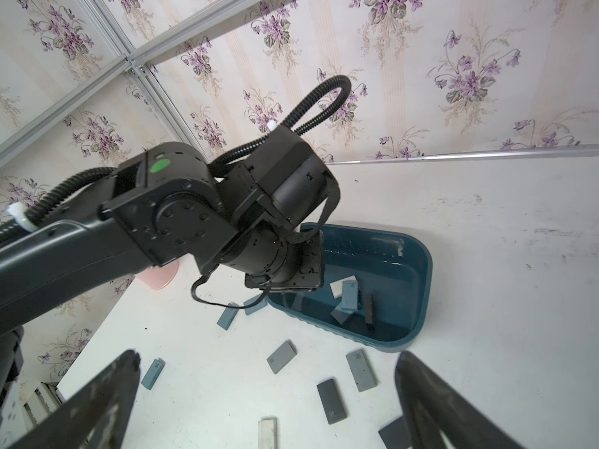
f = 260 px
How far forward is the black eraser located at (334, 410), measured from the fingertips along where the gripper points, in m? approx. 0.139 m
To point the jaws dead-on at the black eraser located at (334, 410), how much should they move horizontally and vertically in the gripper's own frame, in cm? right by 9.5 cm / down by 27.8 cm
